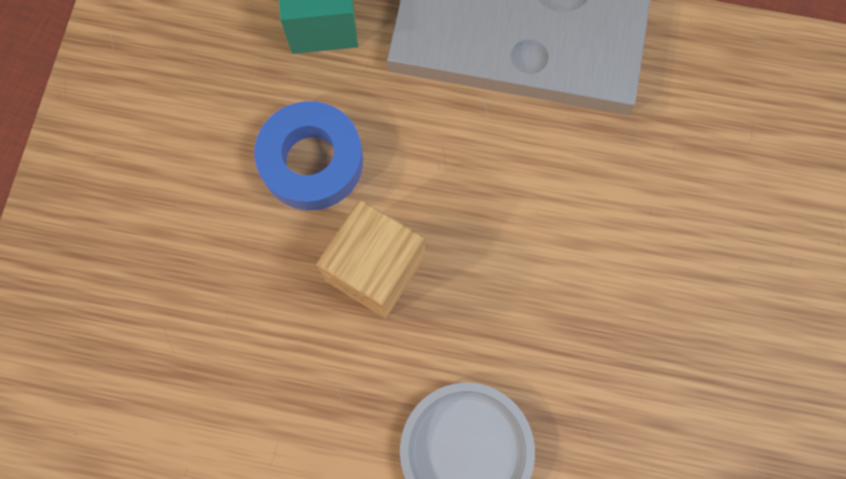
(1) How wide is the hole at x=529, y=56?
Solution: 24 millimeters
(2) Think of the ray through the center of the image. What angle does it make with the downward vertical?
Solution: 15°
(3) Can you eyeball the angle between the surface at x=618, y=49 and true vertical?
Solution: 90°
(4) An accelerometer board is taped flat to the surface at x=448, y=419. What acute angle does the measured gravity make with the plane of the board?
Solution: 90°
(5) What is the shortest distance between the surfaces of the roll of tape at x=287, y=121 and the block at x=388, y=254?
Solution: 20 millimeters
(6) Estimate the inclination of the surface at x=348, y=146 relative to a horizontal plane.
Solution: 0°
